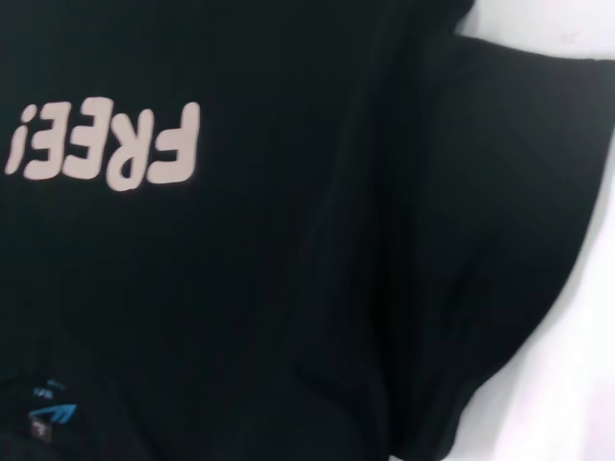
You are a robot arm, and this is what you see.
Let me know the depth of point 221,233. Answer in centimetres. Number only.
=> 31.6
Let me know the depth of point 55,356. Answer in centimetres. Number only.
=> 36.0
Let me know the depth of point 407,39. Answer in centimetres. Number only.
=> 28.2
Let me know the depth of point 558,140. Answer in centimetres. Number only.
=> 24.1
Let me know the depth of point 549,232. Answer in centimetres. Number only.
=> 23.6
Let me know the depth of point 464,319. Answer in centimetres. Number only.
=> 24.7
